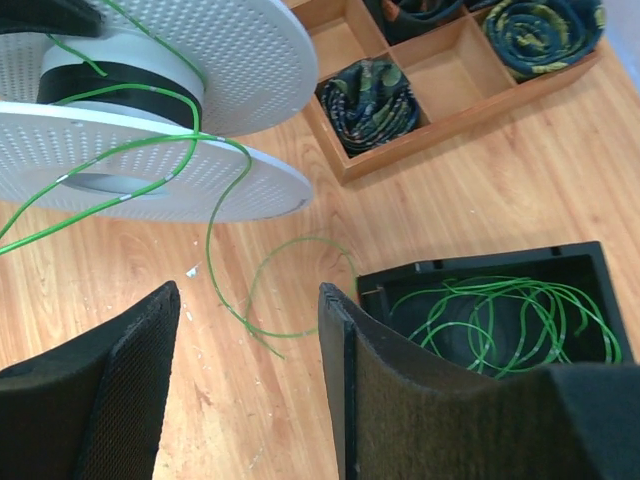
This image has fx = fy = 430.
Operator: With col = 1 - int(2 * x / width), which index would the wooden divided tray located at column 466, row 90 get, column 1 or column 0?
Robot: Column 0
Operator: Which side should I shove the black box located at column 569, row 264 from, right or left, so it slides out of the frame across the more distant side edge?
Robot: Right
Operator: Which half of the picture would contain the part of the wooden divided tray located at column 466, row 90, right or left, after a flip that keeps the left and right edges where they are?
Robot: Right
